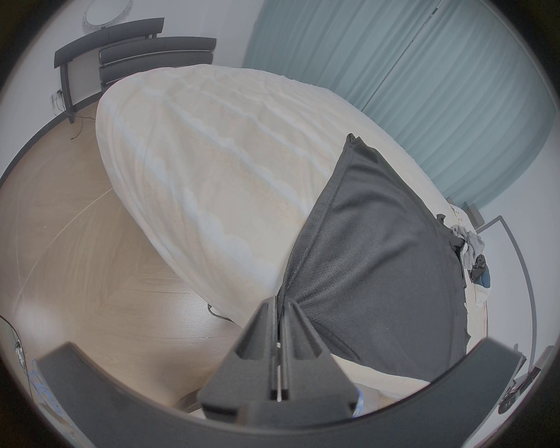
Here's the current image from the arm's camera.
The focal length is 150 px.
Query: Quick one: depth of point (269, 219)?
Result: Looks like 12.7 cm.
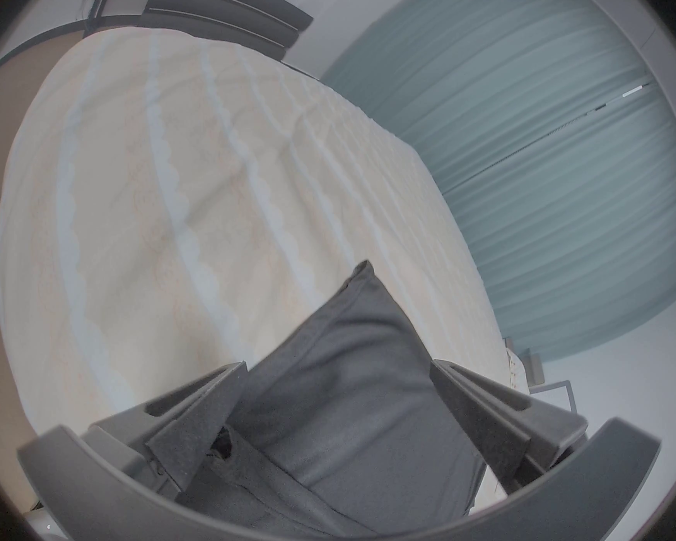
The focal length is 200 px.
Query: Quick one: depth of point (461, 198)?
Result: Looks like 125.9 cm.
